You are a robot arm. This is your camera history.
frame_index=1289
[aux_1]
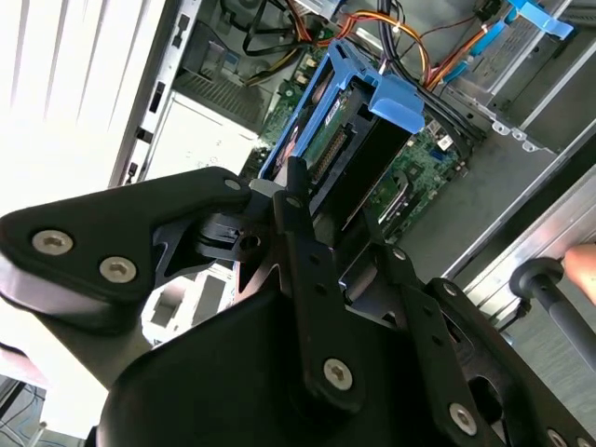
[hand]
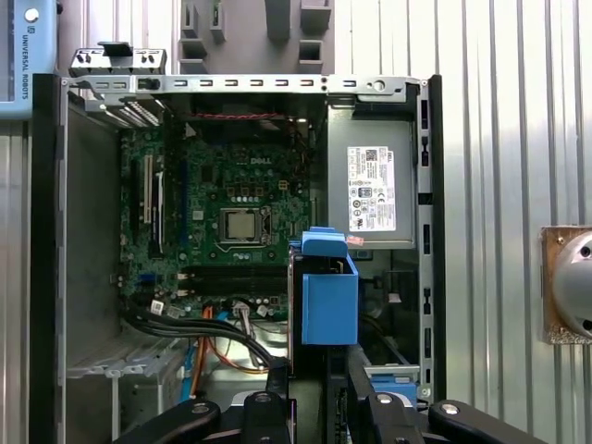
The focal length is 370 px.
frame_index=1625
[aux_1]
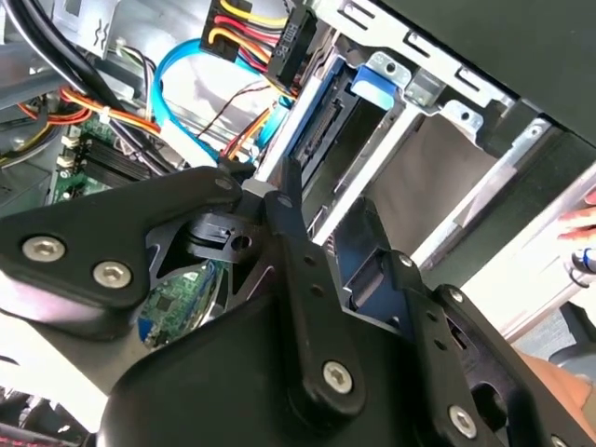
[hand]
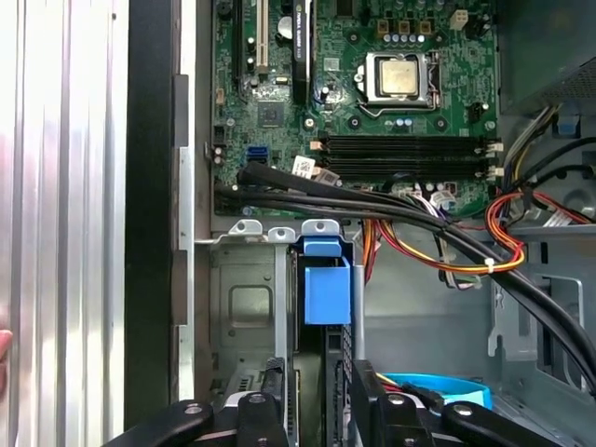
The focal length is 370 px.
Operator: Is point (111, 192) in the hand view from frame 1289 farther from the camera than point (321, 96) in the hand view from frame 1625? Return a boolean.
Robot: True
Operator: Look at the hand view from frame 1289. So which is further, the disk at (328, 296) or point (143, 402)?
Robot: point (143, 402)
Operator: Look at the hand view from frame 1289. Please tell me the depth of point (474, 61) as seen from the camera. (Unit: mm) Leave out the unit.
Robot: 501
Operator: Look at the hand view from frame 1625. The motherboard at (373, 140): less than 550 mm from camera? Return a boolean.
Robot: True
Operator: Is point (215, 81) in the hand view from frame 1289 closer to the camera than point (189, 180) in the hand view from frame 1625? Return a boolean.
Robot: False
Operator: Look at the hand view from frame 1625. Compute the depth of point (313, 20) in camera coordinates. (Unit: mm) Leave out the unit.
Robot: 243
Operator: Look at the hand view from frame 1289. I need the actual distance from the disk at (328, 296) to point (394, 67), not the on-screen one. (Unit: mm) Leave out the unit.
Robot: 458
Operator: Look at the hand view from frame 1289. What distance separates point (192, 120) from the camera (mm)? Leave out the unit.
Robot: 337
